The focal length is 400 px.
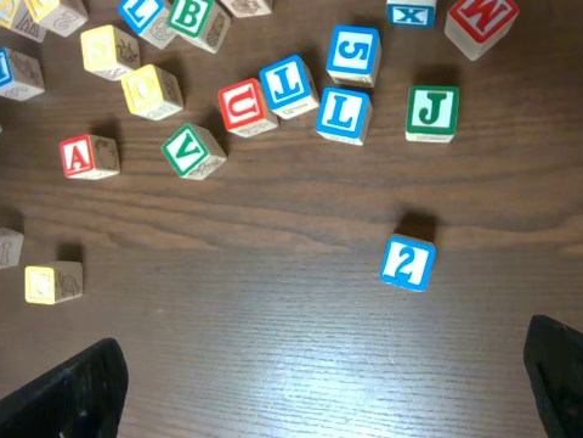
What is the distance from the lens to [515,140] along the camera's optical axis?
0.826 ft

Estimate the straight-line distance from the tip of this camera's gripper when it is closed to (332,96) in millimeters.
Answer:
199

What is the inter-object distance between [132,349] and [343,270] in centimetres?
19.8

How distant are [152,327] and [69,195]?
140 millimetres

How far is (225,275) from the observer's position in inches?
12.49

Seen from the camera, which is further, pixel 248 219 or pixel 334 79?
pixel 248 219

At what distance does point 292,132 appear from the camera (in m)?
0.297

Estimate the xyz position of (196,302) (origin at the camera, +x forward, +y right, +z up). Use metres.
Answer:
(0.326, -0.077, -0.068)

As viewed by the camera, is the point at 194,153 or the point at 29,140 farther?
the point at 29,140

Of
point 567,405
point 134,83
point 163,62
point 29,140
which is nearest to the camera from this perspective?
point 567,405

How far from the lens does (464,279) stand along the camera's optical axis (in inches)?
10.41

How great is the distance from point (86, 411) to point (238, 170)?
0.239 meters

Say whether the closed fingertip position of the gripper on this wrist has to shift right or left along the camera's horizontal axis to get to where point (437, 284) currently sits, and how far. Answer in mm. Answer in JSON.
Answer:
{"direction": "right", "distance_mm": 98}

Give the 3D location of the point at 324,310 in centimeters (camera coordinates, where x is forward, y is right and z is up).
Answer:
(29.4, 2.5, -6.8)

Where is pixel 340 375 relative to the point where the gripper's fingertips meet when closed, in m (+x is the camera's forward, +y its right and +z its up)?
(0.198, 0.032, -0.082)

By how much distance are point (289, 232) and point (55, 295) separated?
0.201 meters

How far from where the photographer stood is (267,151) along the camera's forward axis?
0.303m

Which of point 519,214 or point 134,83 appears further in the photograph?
point 134,83

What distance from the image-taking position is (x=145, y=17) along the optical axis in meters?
0.296

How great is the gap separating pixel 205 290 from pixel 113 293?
0.089m

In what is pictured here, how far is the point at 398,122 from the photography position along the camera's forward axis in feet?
0.898

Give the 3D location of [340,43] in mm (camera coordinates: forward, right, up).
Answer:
(253, 32, 114)

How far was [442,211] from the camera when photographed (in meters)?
0.267

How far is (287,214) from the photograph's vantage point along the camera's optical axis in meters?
0.300

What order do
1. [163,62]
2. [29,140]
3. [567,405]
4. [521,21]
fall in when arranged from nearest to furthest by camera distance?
[567,405]
[521,21]
[163,62]
[29,140]

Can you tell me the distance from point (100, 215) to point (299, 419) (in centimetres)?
23.8

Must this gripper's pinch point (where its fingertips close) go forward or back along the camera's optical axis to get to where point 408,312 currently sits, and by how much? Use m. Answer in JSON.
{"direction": "forward", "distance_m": 0.181}
